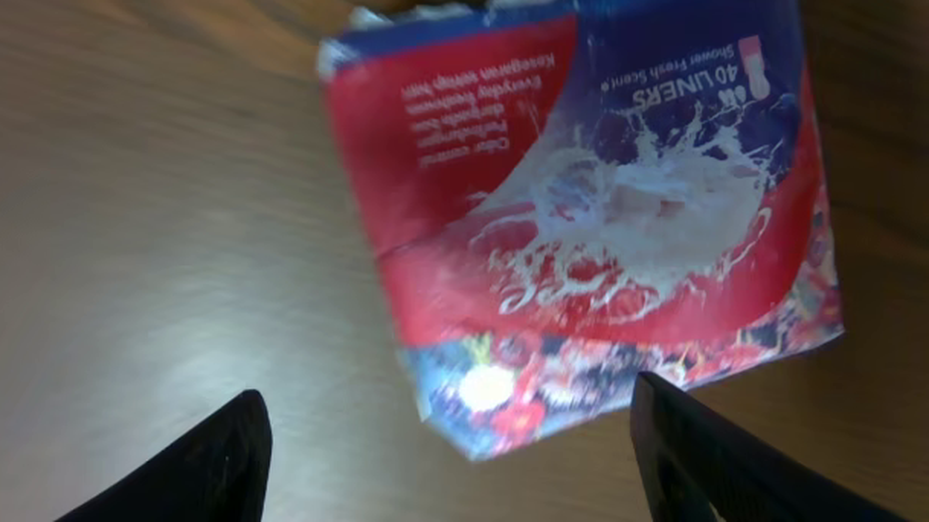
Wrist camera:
Question: Estimate the distance between the camera and the bag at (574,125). Tell me briefly.
Answer: That's 13.3 cm.

Question: In the camera on the hand, the bag is how much up or down from the gripper center line? Tell me briefly.
Answer: It's 4.5 cm up.

Question: How far do I shift left or right to line up with the bag? Tell me briefly.
Answer: For the bag: 3.7 cm right.

